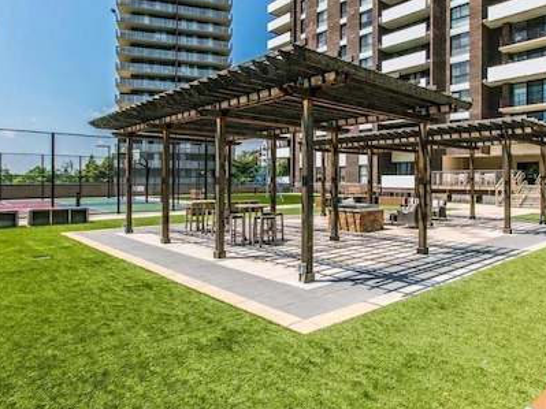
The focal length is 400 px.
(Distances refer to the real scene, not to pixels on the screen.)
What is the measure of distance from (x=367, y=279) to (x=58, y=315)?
487 cm

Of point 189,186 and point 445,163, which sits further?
point 189,186

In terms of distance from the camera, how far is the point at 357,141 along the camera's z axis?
52.8ft

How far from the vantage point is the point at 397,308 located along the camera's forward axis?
5.63 m

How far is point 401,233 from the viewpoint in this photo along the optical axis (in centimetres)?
1342

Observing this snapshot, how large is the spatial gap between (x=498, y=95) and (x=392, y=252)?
101ft

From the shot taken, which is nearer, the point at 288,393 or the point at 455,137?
the point at 288,393

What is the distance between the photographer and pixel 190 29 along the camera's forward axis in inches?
2755

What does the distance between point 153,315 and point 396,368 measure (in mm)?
3217

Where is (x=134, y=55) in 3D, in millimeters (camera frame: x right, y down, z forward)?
(-22768, -24905, 66595)

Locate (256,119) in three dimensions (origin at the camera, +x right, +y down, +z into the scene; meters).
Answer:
(-0.45, -2.46, 11.43)

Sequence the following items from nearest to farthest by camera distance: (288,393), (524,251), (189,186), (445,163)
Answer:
(288,393) < (524,251) < (445,163) < (189,186)

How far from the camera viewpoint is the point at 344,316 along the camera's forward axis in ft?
17.6

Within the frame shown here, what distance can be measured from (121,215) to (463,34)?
32.6 m

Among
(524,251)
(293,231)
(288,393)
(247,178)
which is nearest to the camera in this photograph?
(288,393)

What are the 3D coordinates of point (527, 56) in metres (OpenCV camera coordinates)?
(21.14, -12.27, 31.16)

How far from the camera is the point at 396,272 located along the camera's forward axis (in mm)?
7781

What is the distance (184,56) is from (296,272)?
6944 cm

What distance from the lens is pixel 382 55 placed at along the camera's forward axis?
40272 mm

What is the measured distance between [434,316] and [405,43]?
1516 inches

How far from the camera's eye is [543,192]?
16412 millimetres

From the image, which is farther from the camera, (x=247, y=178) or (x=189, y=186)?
(x=247, y=178)

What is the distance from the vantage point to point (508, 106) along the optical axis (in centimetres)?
3222
